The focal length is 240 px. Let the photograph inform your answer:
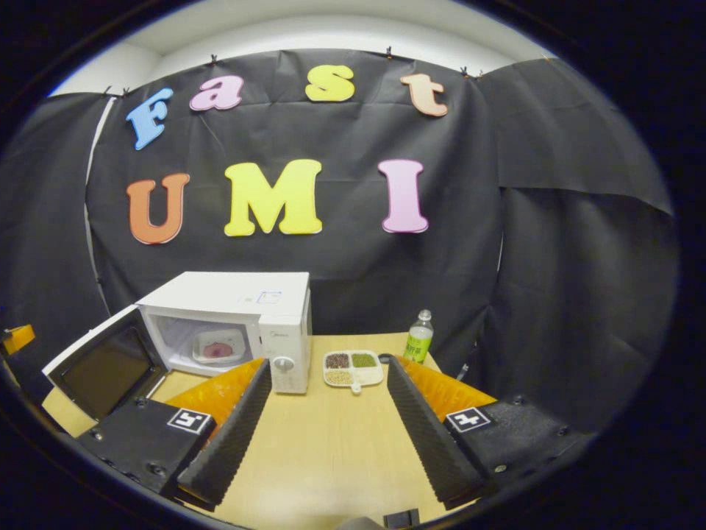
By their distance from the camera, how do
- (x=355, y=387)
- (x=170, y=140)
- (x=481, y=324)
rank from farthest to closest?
(x=481, y=324), (x=170, y=140), (x=355, y=387)

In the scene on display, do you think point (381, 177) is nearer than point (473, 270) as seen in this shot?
Yes

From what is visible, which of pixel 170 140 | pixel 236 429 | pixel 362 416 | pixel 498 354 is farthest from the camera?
pixel 498 354

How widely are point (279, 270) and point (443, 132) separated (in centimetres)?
85.1

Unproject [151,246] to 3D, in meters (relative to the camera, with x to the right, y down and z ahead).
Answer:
(-0.746, -0.089, 0.633)

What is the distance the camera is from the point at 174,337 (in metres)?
0.47

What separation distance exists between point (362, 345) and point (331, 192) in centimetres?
58.2

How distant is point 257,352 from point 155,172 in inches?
33.01

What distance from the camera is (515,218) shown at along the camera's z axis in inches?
28.55

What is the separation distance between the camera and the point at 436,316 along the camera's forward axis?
896 mm

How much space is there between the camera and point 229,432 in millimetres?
57

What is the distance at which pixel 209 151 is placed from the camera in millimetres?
639

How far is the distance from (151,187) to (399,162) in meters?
0.93

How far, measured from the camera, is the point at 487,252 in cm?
83.1

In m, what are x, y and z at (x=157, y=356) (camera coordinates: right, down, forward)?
(-0.504, 0.275, 0.407)

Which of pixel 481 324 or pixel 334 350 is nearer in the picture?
pixel 334 350

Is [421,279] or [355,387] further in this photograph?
[421,279]

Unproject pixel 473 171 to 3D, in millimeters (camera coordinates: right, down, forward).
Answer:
(477, -404, 750)

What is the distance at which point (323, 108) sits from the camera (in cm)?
66.1

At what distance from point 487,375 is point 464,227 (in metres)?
0.76

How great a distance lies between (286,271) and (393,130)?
700 mm

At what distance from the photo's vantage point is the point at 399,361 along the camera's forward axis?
137 millimetres

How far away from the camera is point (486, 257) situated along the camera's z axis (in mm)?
837
